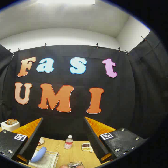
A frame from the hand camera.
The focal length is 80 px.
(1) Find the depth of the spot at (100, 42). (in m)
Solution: ~1.05 m
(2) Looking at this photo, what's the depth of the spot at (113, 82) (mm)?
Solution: ~806 mm
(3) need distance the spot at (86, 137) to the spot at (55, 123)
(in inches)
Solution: ~15 in
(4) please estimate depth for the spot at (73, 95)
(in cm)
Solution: ~71 cm
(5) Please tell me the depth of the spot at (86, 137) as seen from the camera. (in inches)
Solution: ~24 in
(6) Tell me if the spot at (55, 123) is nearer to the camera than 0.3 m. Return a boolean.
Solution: False
